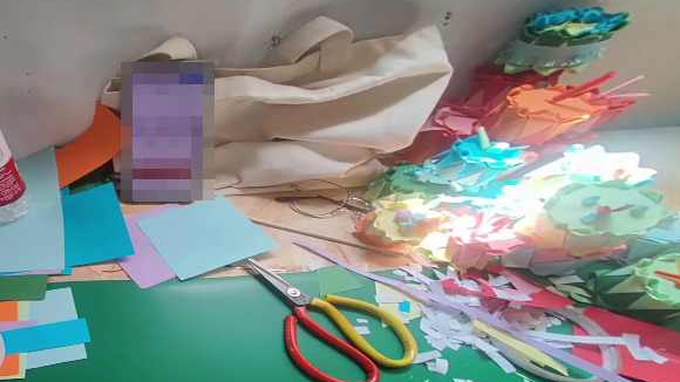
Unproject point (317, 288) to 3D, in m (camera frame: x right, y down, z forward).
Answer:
(-0.009, 0.111, 0.366)

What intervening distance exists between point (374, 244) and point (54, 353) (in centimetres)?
32.9

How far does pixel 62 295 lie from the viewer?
25.4 cm

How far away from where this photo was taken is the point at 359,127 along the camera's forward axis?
0.433 meters

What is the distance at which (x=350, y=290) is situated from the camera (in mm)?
374

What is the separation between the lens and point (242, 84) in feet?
1.273

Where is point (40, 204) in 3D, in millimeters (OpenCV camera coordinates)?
(-281, -1, 321)

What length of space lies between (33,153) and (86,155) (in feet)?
0.279

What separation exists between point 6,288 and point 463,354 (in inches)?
15.14

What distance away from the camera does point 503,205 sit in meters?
0.458

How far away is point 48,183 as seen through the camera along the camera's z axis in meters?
0.343

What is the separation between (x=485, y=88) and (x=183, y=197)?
309 mm

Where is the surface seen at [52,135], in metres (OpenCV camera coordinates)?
(-0.290, -0.103, 0.368)

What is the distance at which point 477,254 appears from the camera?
42.3cm

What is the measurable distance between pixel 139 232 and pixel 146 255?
0.123 ft

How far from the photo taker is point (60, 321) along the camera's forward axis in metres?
0.235

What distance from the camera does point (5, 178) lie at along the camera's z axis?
259 mm
